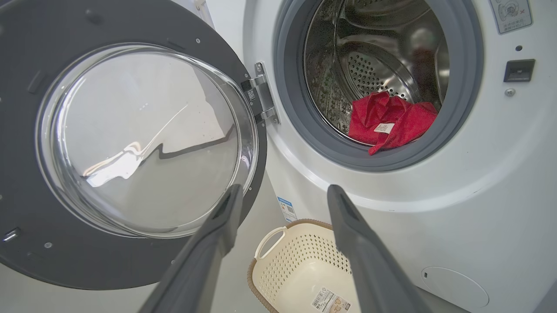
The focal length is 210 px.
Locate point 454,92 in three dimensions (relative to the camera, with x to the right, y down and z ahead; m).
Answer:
(0.204, -0.072, 0.233)

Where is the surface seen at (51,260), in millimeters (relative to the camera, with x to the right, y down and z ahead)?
(-255, 120, 227)

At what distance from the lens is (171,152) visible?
0.359 meters

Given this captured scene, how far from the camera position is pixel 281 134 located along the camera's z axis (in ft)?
1.646

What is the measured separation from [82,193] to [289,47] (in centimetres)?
38.2

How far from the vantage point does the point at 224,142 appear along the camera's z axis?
0.430 meters

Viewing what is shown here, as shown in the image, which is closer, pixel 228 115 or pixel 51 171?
pixel 51 171

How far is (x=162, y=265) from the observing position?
12.79 inches

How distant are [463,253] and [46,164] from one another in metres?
0.569

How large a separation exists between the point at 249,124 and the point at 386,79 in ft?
1.324

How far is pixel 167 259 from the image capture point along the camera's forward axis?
1.083 ft

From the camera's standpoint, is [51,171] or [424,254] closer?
[51,171]

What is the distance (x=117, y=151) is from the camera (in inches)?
11.57

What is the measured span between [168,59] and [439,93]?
1.982ft

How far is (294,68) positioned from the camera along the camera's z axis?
418 millimetres

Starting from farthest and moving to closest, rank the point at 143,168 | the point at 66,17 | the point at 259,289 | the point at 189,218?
the point at 259,289 → the point at 189,218 → the point at 143,168 → the point at 66,17

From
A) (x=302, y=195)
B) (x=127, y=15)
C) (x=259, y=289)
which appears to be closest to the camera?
(x=127, y=15)

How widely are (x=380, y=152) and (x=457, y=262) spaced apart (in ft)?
0.697

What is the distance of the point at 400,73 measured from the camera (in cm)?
55.2

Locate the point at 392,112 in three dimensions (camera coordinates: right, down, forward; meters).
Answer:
(0.231, -0.084, 0.411)

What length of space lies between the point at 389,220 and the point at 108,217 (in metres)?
0.446

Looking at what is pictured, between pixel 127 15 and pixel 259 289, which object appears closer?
pixel 127 15

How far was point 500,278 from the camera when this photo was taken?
28.4cm
